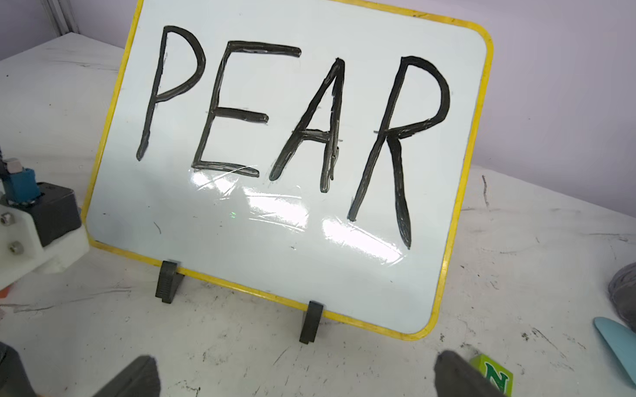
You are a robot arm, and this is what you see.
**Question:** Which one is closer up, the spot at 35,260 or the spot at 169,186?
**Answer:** The spot at 35,260.

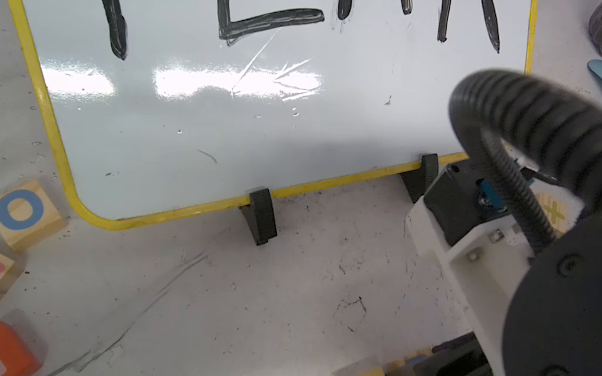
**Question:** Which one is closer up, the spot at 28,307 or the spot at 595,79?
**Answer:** The spot at 28,307.

